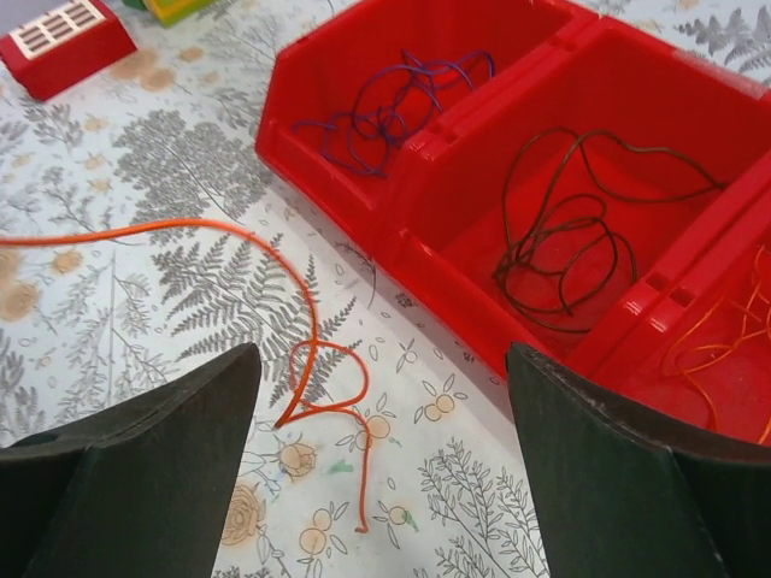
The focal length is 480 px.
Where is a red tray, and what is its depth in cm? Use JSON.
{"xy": [614, 78], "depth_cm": 26.2}
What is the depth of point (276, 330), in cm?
27.8
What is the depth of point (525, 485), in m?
0.222
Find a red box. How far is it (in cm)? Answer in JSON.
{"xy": [52, 66], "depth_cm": 40.2}
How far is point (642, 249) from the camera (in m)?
0.268
